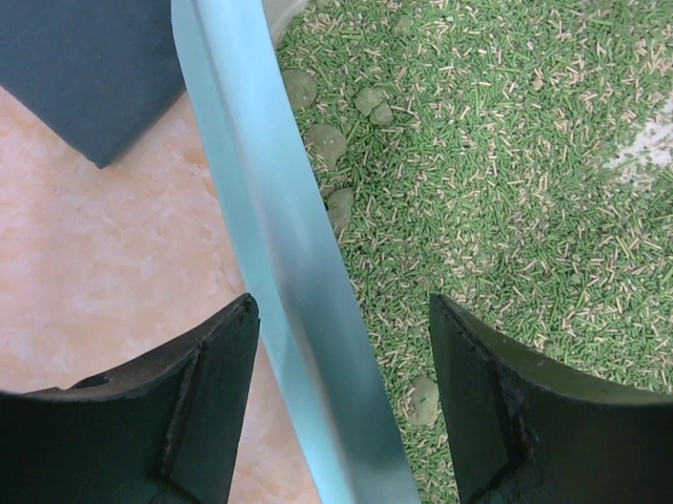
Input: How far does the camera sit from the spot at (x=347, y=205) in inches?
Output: 9.2 in
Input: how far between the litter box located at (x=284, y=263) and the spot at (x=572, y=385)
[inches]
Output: 2.9 in
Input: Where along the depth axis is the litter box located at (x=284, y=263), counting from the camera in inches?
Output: 4.6 in
